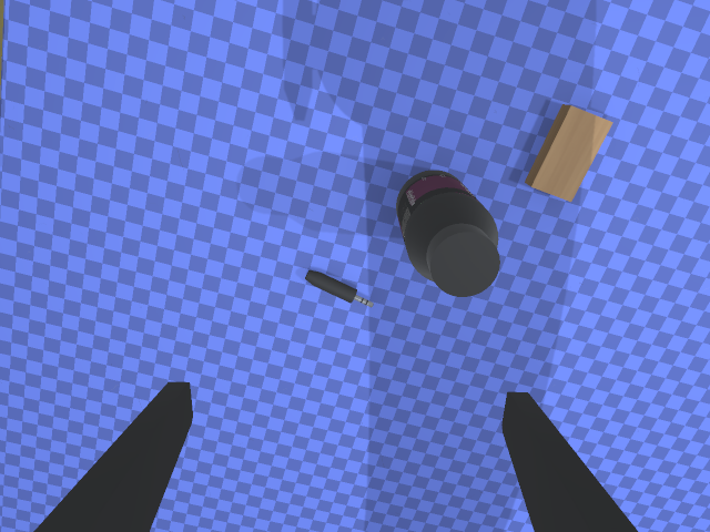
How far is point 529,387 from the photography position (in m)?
0.37

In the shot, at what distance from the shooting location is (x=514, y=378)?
364mm

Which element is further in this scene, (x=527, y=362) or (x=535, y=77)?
(x=527, y=362)

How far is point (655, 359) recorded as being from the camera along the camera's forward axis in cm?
35.8

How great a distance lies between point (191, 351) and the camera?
0.36 m

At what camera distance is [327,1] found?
0.922 ft

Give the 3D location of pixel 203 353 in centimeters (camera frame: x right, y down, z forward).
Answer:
(-10.5, 6.0, 35.8)

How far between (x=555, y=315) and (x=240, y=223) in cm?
21.6

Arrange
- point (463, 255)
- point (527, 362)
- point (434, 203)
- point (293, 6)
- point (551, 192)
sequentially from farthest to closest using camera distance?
point (527, 362) > point (551, 192) > point (293, 6) > point (434, 203) > point (463, 255)

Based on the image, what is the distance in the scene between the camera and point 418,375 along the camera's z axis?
0.36 metres

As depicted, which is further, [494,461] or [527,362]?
[494,461]

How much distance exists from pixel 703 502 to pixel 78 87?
0.53 m

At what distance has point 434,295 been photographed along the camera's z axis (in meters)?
0.34

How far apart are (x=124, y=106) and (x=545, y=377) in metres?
0.32

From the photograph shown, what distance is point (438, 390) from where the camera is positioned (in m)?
0.37

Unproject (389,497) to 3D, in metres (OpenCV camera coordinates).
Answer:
(0.027, 0.180, 0.403)

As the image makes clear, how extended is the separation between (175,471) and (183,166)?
0.770 feet
